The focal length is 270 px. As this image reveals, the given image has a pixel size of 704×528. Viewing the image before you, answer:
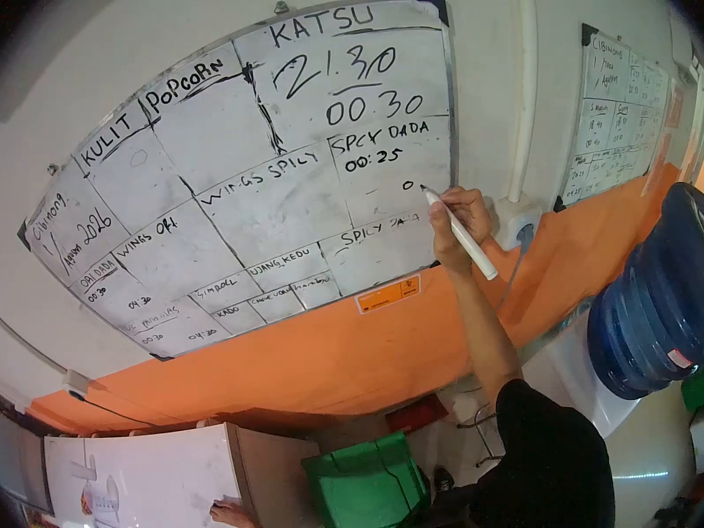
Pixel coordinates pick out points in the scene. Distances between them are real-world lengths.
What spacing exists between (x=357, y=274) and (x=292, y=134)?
0.232 metres

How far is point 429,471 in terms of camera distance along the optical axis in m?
1.068

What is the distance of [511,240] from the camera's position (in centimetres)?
38.5

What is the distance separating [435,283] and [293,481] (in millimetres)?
837

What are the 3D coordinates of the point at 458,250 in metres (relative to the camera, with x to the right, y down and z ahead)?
(0.127, -0.017, 0.306)

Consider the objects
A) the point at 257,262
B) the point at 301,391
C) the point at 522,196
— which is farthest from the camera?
the point at 301,391

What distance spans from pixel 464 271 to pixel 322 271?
0.196 m

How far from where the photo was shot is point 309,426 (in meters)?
1.330

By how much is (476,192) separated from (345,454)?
2.956 feet

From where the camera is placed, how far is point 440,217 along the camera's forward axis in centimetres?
28.5

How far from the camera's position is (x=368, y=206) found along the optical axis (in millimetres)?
325

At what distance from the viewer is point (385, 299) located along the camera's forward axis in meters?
0.499

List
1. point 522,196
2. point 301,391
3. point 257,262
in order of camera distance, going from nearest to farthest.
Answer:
1. point 257,262
2. point 522,196
3. point 301,391

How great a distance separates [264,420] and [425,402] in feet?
2.845

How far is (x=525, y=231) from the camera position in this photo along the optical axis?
37.1 centimetres

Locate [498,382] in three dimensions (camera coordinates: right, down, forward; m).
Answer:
(0.246, 0.197, 0.374)

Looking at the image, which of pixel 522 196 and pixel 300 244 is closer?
pixel 300 244

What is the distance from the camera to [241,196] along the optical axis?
26.5 centimetres

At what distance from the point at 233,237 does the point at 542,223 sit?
1.924 feet

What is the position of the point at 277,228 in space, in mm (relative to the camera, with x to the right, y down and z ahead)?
(-88, -43, 310)

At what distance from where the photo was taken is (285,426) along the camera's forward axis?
50.01 inches

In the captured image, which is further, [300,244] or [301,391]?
[301,391]
